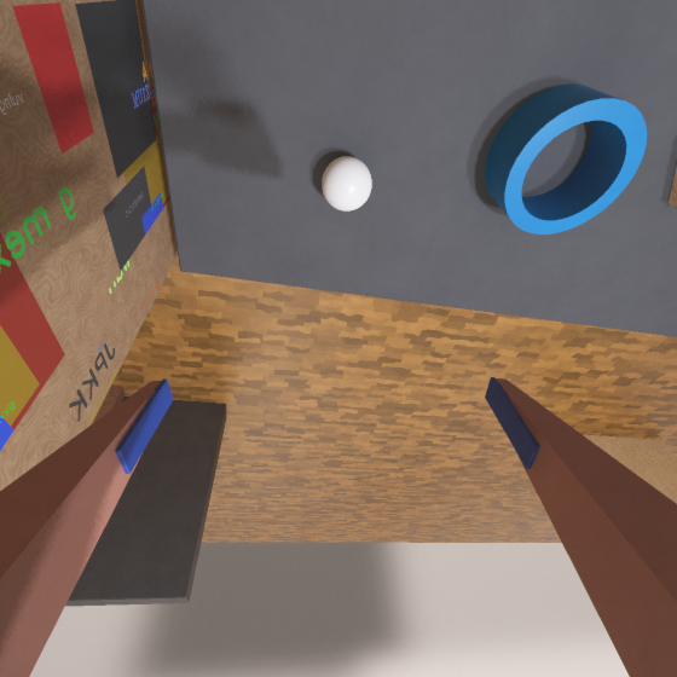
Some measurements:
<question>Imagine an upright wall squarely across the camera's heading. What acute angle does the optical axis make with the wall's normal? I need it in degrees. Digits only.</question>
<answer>44</answer>
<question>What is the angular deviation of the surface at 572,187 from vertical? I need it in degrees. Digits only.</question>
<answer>0</answer>
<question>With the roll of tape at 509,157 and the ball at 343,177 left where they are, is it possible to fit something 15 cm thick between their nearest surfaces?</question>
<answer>no</answer>
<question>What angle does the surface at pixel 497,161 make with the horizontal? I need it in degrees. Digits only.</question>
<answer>90</answer>
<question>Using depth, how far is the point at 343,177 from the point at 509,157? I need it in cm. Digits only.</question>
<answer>13</answer>
